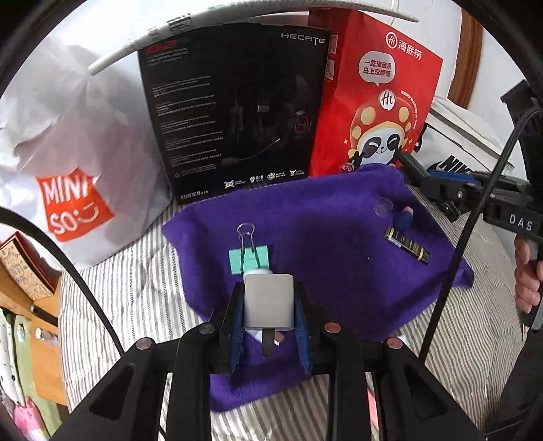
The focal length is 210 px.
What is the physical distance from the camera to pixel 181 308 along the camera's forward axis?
20.2 cm

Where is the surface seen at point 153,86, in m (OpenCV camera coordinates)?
(-0.115, -0.150, 0.145)

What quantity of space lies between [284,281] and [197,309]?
0.10 metres

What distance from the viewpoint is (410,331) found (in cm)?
18.5

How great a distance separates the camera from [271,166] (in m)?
0.29

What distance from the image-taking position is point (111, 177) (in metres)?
0.15

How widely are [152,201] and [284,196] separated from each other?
0.586ft

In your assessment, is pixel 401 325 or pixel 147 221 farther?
pixel 147 221

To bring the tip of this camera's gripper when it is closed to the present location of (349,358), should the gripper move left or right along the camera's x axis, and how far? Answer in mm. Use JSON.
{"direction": "right", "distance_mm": 28}

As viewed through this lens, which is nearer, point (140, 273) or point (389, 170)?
point (140, 273)

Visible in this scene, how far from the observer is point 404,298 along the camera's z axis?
20.6 centimetres

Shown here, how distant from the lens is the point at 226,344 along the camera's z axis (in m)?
0.07

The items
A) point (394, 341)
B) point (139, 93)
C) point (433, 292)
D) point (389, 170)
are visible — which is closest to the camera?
point (394, 341)

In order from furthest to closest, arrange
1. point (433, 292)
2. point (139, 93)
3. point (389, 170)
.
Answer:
point (389, 170), point (433, 292), point (139, 93)

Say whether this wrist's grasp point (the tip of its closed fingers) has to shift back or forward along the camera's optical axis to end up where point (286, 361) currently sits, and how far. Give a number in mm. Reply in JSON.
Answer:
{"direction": "forward", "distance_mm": 39}

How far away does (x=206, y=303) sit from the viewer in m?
0.17

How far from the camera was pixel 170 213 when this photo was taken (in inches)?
10.94

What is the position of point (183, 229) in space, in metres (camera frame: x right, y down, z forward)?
(-0.094, -0.007, 0.218)

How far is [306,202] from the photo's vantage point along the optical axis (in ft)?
0.91

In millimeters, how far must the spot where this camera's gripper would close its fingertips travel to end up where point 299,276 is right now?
100

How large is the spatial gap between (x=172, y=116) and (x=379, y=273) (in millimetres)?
302

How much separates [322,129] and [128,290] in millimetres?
330

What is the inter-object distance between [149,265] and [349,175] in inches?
11.96

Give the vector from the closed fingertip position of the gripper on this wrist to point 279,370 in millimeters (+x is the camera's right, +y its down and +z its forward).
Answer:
(11, 91, 32)

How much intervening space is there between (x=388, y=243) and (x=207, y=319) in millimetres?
244

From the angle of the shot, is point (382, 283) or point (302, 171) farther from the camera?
point (302, 171)

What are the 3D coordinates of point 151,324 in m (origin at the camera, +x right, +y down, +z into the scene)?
(-0.128, 0.098, 0.187)
